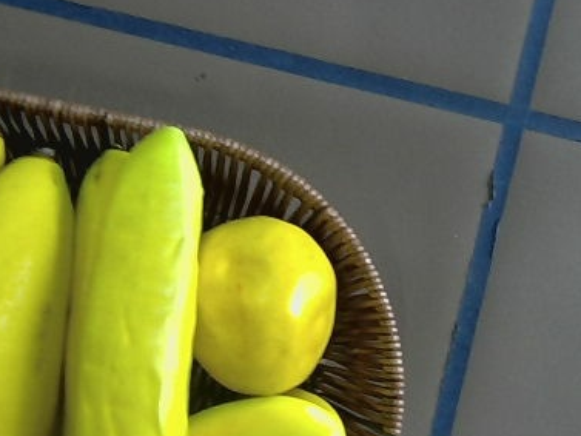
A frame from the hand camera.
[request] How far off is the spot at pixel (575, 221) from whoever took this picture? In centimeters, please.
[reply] 34.7
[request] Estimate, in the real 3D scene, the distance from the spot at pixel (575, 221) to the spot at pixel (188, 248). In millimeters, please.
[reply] 197
